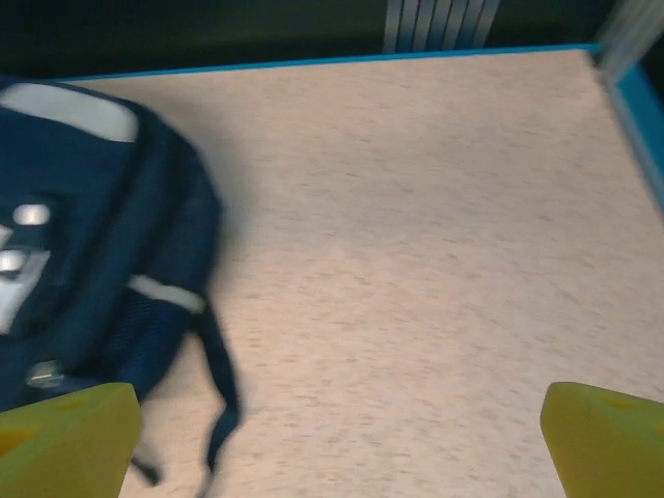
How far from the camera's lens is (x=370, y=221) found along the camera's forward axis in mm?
392

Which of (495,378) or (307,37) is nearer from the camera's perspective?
(495,378)

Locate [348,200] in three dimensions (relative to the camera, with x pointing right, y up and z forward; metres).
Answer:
(0.014, 0.052, 0.402)

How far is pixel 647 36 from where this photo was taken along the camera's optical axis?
1.489 ft

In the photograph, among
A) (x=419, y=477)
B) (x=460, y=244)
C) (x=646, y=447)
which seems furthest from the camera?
(x=460, y=244)

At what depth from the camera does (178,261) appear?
30.8 cm

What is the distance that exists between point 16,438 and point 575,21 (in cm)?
61.3

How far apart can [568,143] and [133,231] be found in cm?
42.9

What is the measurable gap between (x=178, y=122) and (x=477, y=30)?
0.36 metres

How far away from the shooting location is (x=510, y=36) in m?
0.49

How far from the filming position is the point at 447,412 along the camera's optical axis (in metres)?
0.32

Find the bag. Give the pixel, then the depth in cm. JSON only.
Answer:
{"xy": [93, 239], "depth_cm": 27.8}

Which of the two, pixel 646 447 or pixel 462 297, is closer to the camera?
pixel 646 447

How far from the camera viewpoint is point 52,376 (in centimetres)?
24.5

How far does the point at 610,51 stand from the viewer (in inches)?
18.99

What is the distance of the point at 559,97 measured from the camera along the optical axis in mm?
456

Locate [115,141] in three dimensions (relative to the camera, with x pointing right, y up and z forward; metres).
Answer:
(-0.163, 0.084, 0.302)

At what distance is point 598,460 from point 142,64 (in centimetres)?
56.6
